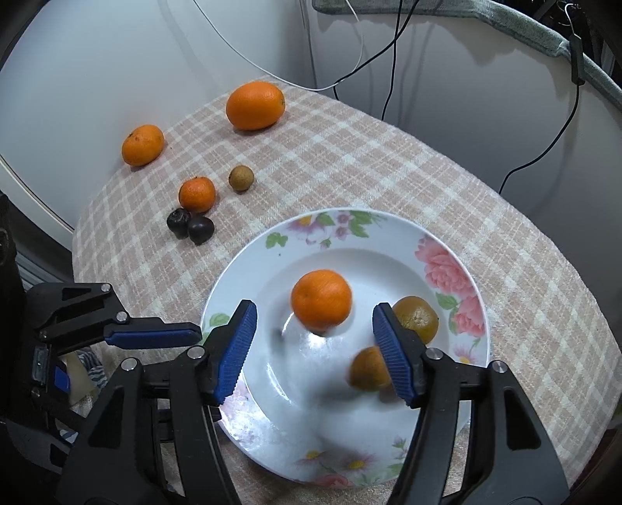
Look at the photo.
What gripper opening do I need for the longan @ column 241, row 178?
approximately 2.6 cm

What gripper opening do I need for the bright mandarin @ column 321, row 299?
approximately 3.7 cm

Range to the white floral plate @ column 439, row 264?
approximately 14.2 cm

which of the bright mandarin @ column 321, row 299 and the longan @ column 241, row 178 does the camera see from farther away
the longan

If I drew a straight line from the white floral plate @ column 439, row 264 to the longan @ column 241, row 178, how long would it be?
approximately 18.4 cm

